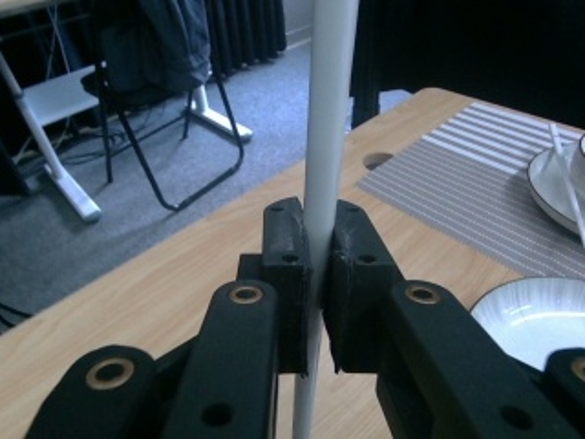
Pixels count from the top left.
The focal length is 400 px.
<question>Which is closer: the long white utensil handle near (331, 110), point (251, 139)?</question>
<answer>long white utensil handle near (331, 110)</answer>
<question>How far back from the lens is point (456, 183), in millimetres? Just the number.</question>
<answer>498</answer>
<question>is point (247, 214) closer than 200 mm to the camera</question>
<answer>no</answer>
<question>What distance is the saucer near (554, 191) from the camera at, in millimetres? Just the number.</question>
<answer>456</answer>
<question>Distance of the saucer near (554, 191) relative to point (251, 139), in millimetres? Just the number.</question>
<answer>1468</answer>
